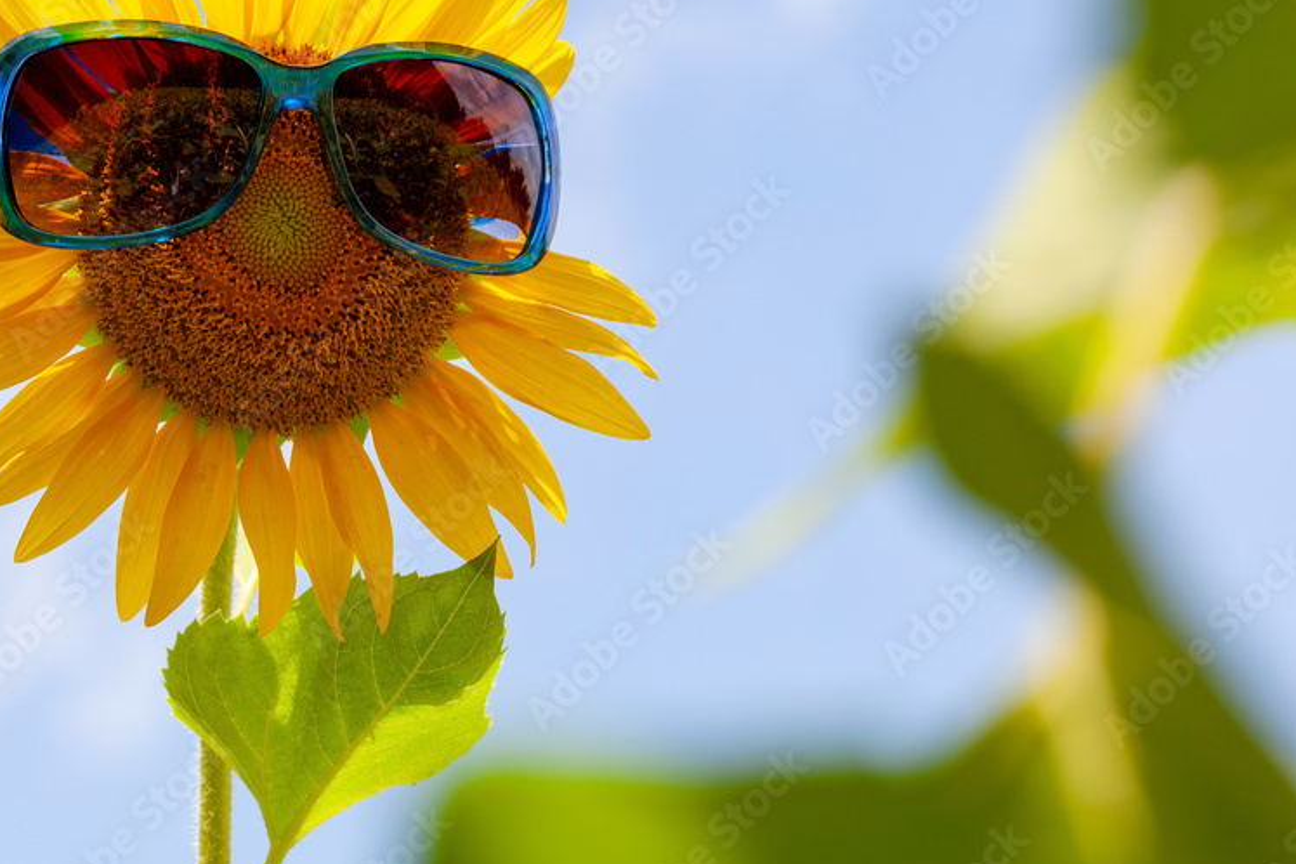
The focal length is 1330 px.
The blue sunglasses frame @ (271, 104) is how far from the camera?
Its depth is about 13 inches.

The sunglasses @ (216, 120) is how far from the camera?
Its depth is about 13 inches.

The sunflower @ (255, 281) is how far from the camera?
Its depth is about 14 inches.

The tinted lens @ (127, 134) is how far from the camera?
Its depth is about 13 inches.

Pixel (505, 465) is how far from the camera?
Its depth is about 13 inches.

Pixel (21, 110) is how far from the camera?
Its depth is about 12 inches.

